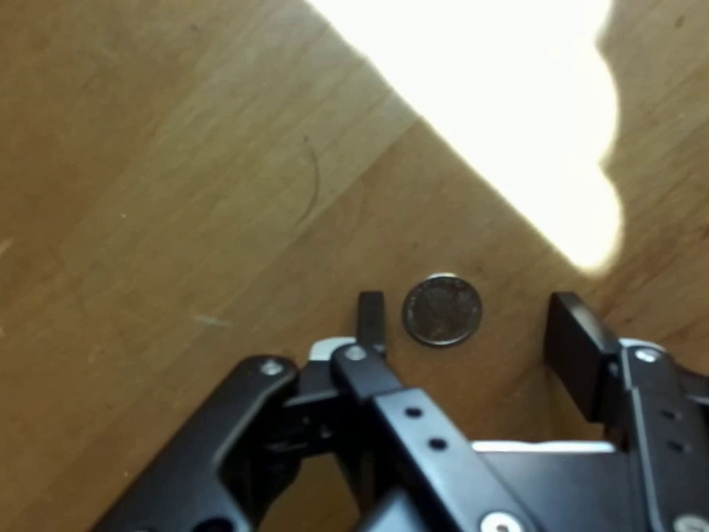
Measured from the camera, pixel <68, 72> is 14.3 centimetres away.
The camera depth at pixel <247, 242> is 16.0 centimetres.
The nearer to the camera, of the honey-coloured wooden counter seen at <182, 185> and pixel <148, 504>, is pixel <148, 504>.
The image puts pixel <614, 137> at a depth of 14.7 centimetres.
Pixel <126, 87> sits 14.5 centimetres from the camera.
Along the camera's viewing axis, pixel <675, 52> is 13.9 centimetres out.
